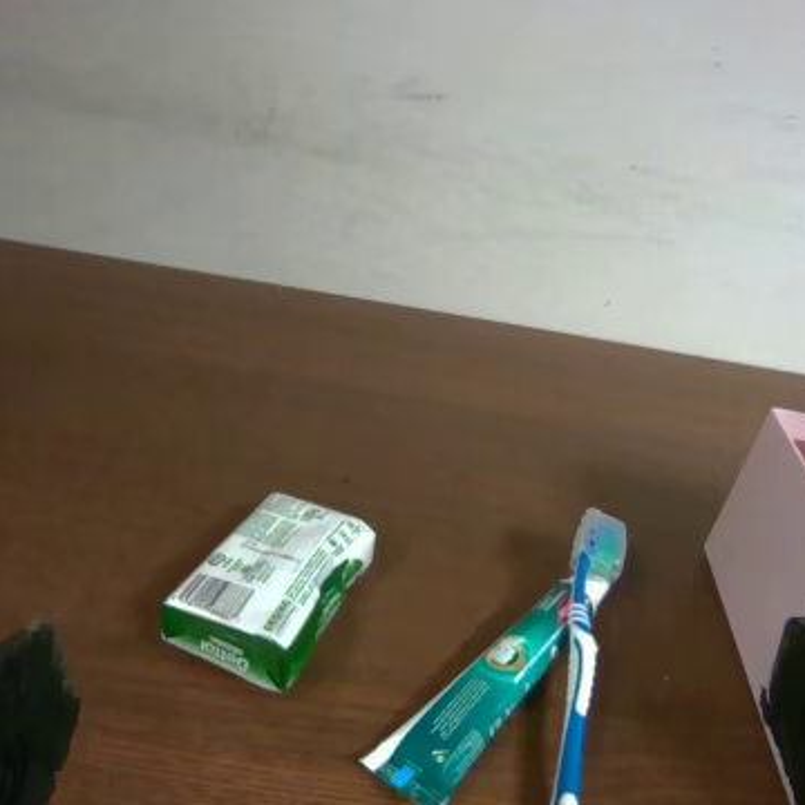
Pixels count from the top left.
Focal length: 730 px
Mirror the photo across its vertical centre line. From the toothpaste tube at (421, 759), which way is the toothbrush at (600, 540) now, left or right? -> Left
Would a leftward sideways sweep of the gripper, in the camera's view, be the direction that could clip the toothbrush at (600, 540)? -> No
